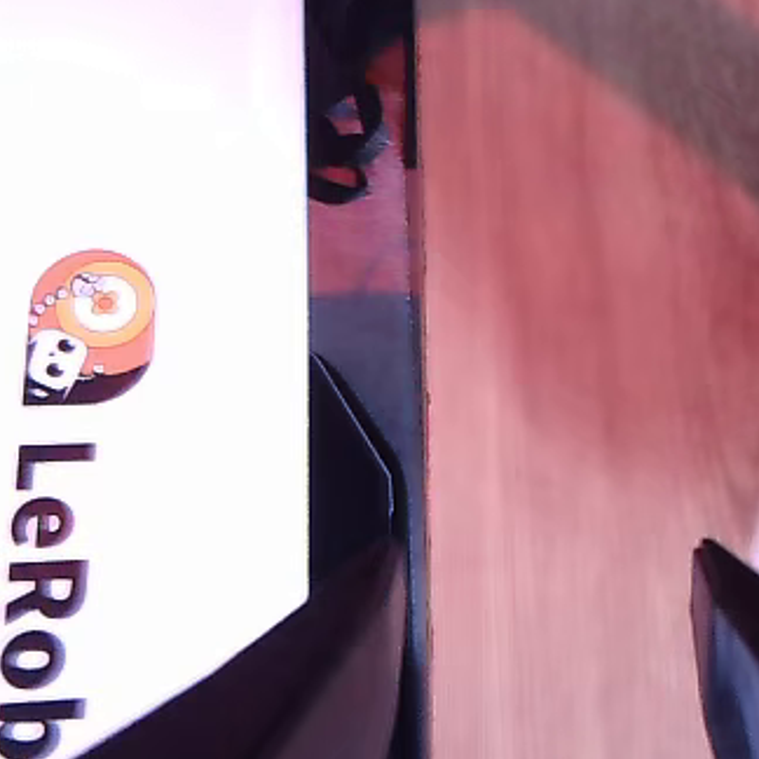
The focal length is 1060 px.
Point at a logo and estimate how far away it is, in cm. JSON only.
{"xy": [90, 322], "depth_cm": 30.9}
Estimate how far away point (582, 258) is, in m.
0.342
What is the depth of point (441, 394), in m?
0.321
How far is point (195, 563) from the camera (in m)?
0.293
